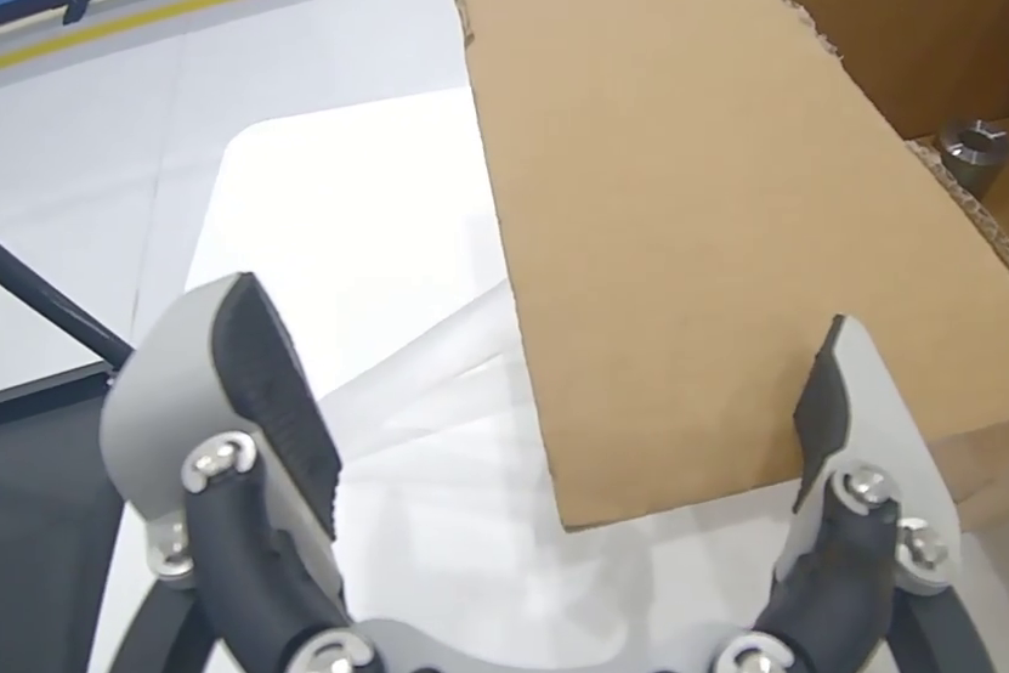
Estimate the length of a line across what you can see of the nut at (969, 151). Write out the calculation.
Real size: about 3.3 cm
Edge pixels: (942, 133), (999, 170)
Size in pixels = sqrt((999 - 942)^2 + (170 - 133)^2) = 68 px
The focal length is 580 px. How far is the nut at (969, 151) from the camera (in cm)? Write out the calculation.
Distance from the camera = focal length * real size / size in pixels = 580 * 3.3 / 68 = 28.1 cm
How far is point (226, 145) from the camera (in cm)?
143.9
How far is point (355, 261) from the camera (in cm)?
37.0
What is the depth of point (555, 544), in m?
0.262
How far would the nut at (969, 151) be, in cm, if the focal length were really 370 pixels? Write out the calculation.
Distance from the camera = focal length * real size / size in pixels = 370 * 3.3 / 68 = 18.0 cm
